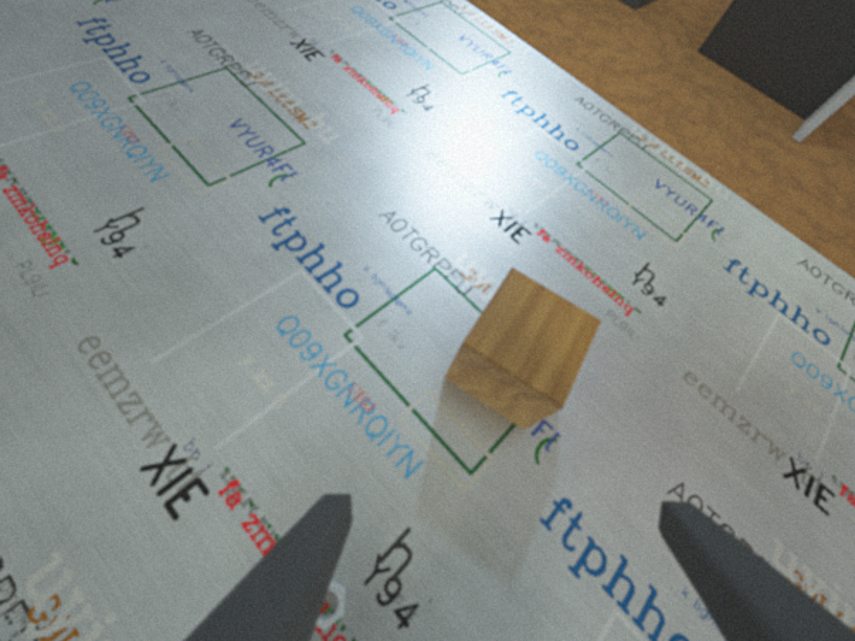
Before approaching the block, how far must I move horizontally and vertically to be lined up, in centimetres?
Right: 1.0 centimetres, up: 2.4 centimetres.
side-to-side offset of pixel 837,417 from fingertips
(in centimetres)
Right: 16.0 centimetres.
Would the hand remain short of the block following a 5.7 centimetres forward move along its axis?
No.
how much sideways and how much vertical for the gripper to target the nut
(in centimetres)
Left: 4.3 centimetres, down: 4.3 centimetres.
